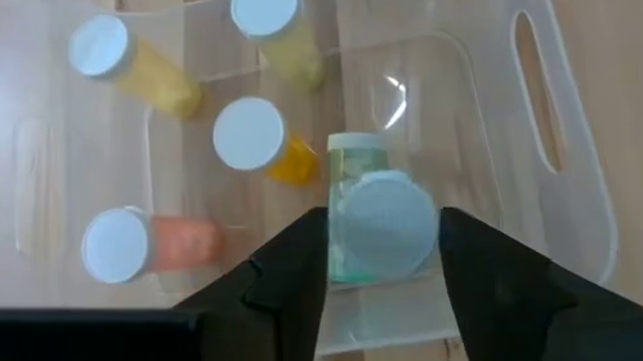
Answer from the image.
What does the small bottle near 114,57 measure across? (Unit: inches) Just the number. 0.9
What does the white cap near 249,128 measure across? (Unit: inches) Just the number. 1.0
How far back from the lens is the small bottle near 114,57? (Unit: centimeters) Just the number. 16.2
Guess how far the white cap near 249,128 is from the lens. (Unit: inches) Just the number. 5.8
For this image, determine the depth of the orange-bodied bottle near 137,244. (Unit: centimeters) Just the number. 14.5
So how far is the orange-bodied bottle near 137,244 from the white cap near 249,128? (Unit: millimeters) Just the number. 56
